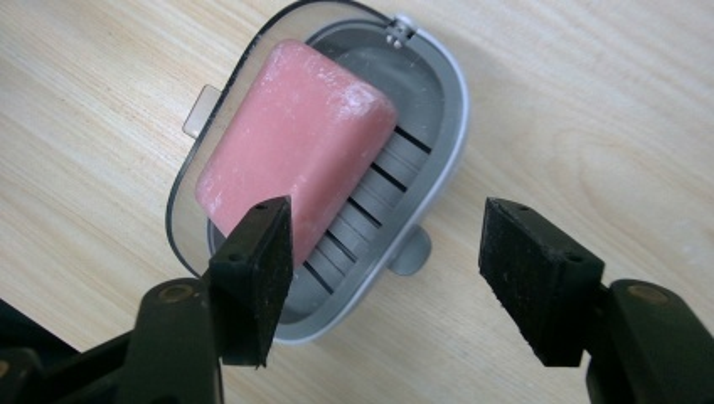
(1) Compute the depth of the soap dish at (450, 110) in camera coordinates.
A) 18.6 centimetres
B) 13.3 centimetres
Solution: B)
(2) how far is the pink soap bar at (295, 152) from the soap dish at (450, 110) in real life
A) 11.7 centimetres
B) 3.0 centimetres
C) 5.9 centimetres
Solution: C)
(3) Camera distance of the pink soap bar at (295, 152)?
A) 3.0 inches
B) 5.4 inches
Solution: B)
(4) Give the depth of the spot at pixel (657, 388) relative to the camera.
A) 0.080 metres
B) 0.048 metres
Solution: B)
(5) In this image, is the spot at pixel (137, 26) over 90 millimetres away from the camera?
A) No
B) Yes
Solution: B)
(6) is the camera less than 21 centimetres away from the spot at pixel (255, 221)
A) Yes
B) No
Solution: A)
